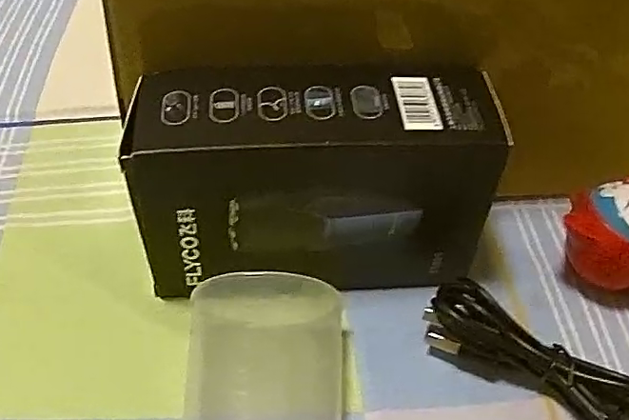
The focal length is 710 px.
- Suppose a gap were cut just big enough for the black FLYCO box at pixel (x=348, y=176) to drop through. Could the red Doraemon toy be dropped through it?
= yes
- For an observer opposite the camera and looking at it, does the red Doraemon toy appear to the left of the frosted plastic cup?
= yes
- Which of the red Doraemon toy or the black FLYCO box at pixel (x=348, y=176) would a compact lightbox more easily hold for photographing?
= the red Doraemon toy
- If a crop mistakenly cut the red Doraemon toy out of the photo, which half was removed, left or right?
= right
